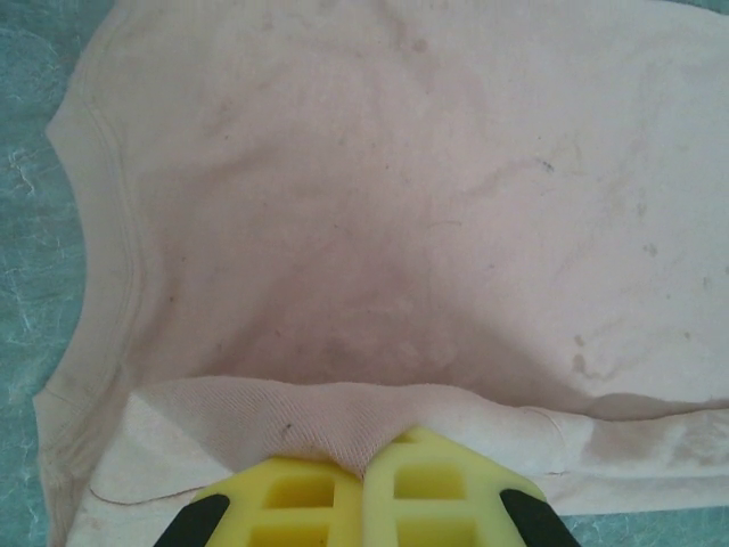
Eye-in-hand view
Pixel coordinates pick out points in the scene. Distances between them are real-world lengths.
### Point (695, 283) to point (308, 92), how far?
30.1cm

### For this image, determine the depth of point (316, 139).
25.1cm

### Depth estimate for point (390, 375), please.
26.5cm

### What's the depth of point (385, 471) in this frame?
6.7cm

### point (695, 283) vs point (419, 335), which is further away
point (695, 283)

